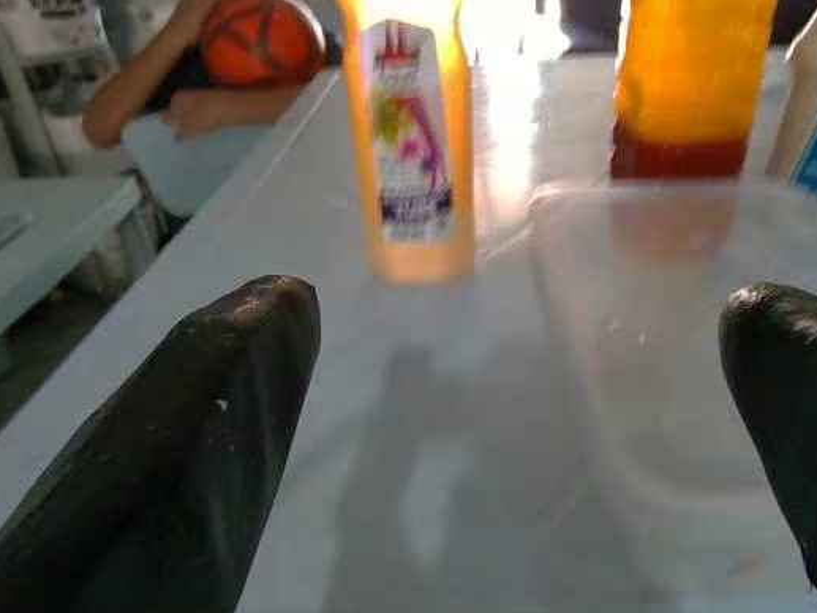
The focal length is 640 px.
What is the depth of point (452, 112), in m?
0.270
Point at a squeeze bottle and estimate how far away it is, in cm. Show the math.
Pixel: (403, 87)
Endpoints: (348, 92), (470, 85)
Size in the image = √((470 - 348)² + (92 - 85)²) = 122 px
Physical size ≈ 5.1 cm
Distance from the camera = focal length × physical size / size in the image = 640 × 5.1 / 122 = 26.8 cm
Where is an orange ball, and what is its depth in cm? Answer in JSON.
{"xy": [252, 38], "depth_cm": 93.4}
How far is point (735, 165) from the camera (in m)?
0.302
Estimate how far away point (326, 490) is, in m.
0.195
